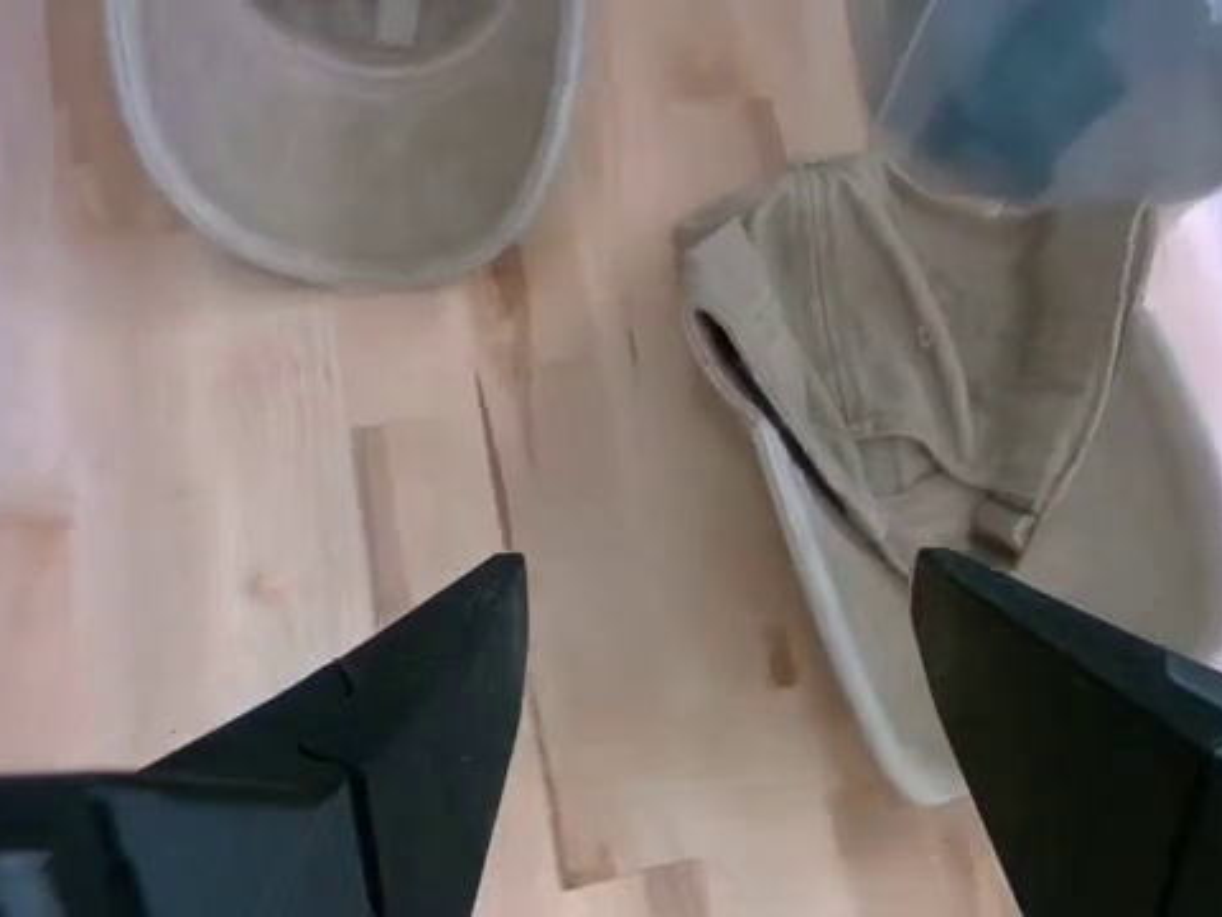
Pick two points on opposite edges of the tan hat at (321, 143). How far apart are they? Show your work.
Real size ≈ 13.2 cm
Edges: (136, 143), (561, 143)
Size in the image = 561 - 136 = 425 px
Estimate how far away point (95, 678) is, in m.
0.250
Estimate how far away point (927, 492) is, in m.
0.293
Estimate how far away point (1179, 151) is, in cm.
29.6
